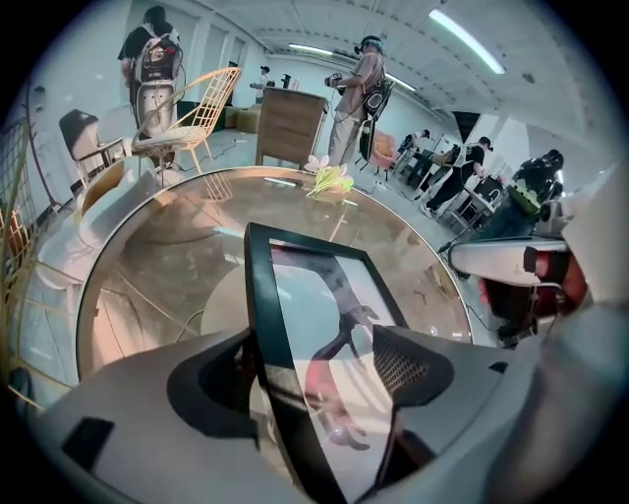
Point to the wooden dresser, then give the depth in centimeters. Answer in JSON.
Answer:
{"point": [290, 123], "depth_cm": 90}
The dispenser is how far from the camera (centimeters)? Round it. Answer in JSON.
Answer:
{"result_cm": null}
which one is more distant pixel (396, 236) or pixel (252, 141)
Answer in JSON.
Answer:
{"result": "pixel (252, 141)"}
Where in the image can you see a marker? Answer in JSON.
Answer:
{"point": null}
